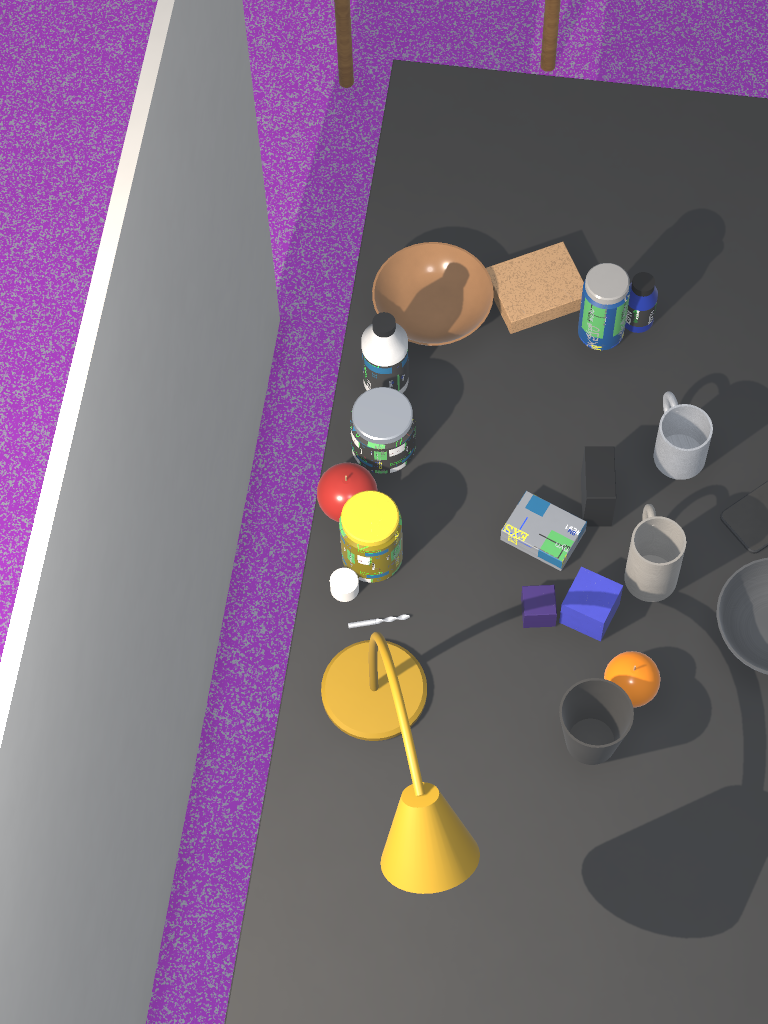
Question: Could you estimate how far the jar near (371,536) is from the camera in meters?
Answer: 2.66 meters.

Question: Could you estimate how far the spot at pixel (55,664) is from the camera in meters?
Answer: 2.40 meters.

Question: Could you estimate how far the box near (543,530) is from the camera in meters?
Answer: 2.76 meters.

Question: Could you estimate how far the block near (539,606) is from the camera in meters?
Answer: 2.70 meters.

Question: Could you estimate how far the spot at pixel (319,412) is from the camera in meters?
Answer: 3.77 meters.

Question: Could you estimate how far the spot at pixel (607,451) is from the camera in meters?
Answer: 2.75 meters.

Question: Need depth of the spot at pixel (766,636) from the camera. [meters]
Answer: 2.72 meters.

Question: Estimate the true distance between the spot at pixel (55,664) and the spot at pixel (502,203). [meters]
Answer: 1.01 meters.

